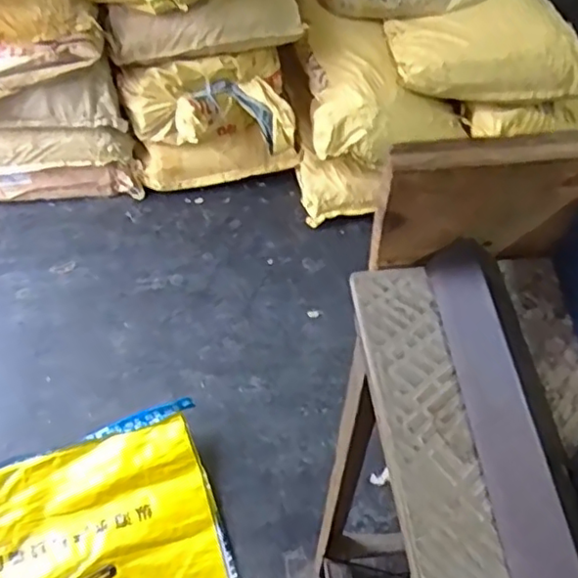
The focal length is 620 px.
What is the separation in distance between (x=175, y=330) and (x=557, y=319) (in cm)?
109.9

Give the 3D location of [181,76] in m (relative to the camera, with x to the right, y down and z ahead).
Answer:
(-0.246, -0.479, 1.425)

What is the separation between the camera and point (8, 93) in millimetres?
1400

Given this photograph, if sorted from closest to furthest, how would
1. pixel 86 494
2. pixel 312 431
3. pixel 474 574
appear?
pixel 474 574, pixel 86 494, pixel 312 431

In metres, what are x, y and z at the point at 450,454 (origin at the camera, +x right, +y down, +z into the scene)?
(0.092, 0.095, 0.357)

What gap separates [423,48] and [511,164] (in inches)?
48.10

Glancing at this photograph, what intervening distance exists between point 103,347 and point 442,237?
1087 mm

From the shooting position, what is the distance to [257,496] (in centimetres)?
114.2

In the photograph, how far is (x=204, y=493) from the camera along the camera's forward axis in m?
1.13

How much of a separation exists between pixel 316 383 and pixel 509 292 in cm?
92.4

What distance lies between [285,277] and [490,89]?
640mm

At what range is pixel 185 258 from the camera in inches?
60.02

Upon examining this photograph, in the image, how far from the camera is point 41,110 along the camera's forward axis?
1431 mm

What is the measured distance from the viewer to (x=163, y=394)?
131.3 centimetres

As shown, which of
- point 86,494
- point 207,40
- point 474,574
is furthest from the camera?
point 207,40

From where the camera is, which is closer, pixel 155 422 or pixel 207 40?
pixel 155 422

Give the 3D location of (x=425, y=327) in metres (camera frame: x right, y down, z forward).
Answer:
(0.089, 0.026, 0.410)

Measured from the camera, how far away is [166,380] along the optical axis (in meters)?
1.33

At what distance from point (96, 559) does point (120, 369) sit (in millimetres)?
404

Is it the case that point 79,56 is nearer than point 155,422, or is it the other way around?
point 155,422

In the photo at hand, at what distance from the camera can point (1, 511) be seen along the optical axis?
1134mm

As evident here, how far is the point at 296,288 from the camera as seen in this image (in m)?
1.49

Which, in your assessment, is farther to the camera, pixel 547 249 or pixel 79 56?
pixel 79 56
